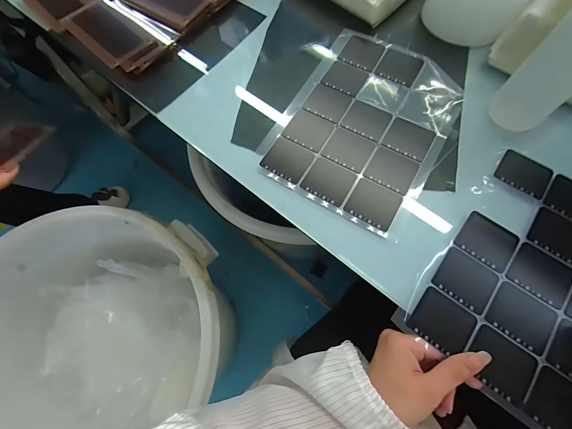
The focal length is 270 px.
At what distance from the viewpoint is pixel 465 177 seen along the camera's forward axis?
38.5 centimetres

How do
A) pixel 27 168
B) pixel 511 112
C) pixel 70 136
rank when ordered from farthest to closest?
pixel 70 136
pixel 27 168
pixel 511 112

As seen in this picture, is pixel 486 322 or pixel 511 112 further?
pixel 511 112

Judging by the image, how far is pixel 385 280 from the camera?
0.294 meters

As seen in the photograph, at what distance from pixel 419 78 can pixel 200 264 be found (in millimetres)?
474

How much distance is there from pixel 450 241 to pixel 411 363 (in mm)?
135

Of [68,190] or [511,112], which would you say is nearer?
[511,112]

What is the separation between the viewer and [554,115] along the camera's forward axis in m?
0.410

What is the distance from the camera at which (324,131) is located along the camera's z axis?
359 mm

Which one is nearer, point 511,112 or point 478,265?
point 478,265

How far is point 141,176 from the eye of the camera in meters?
1.210

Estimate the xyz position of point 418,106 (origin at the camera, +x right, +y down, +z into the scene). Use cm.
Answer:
(17.9, -14.6, 36.8)

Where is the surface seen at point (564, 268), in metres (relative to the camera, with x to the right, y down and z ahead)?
(0.294, 0.057, 0.288)

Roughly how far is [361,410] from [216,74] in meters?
0.444

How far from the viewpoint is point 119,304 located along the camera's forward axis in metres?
0.600

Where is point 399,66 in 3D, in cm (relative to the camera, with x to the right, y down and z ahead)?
(16.3, -21.4, 39.4)

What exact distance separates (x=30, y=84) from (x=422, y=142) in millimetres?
1857

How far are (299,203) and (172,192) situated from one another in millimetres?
1028

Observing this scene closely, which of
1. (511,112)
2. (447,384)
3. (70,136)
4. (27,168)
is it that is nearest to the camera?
(447,384)

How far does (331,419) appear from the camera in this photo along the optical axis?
0.253 m

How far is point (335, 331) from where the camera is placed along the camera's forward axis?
56.7cm

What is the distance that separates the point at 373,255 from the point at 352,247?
2.4 centimetres

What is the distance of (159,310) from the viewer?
0.653m
